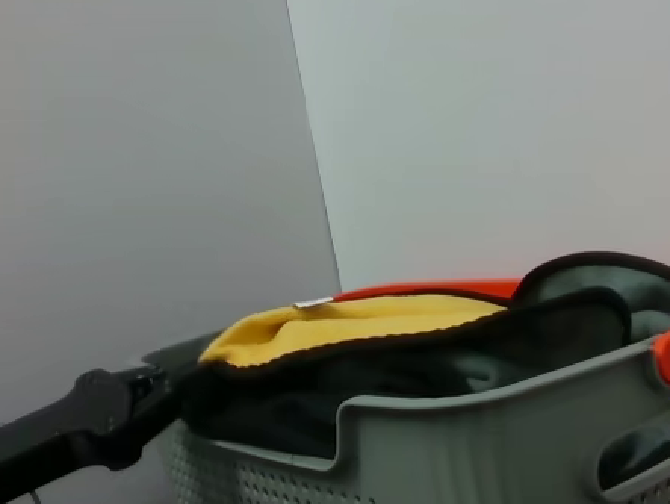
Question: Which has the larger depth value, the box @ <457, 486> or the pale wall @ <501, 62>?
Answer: the pale wall

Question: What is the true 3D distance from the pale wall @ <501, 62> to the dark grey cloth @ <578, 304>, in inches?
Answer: 9.5 inches

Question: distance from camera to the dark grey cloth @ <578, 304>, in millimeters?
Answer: 483 millimeters

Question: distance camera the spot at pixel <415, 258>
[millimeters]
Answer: 783 millimeters

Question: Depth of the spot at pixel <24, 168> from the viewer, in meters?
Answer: 0.754 meters

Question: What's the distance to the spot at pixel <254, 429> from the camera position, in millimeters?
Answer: 496 millimeters

